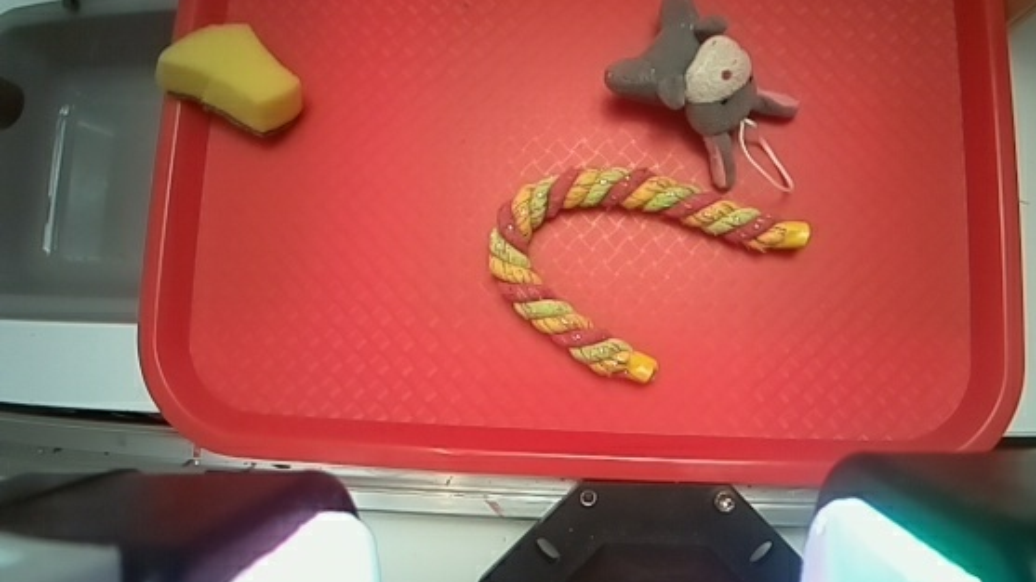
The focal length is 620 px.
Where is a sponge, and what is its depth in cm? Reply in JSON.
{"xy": [233, 80], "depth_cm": 30.9}
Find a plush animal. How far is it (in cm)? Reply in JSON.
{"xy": [698, 77], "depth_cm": 30.5}
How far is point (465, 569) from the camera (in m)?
0.310
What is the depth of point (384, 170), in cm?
32.8
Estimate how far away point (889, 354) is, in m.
0.313
